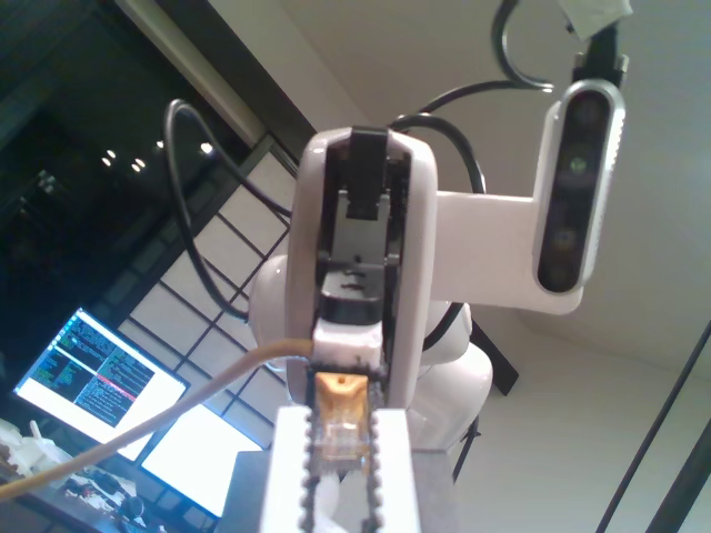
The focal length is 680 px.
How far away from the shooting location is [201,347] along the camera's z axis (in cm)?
205.5

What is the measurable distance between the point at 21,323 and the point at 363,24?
1.392 metres

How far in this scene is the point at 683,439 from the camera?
251.7 cm

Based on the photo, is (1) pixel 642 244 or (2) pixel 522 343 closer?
(1) pixel 642 244

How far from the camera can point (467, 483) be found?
111.79 inches

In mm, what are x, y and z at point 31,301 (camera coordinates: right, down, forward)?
(-998, 91, 2097)

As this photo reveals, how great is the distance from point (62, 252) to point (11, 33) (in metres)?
0.688

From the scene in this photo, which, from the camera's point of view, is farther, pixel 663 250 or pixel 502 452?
pixel 502 452

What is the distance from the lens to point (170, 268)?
79.73 inches

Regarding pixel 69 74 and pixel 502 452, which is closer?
pixel 69 74

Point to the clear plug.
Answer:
(339, 405)

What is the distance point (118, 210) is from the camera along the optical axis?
226.3cm

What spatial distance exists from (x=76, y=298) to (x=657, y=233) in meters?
1.808

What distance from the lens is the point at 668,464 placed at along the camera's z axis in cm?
248.4

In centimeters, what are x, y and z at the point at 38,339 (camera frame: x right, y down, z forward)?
(-91.8, 19.5, 196.9)

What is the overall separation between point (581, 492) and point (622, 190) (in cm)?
118.1

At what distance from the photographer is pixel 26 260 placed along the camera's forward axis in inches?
85.86

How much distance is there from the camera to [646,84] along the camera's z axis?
5.661 ft
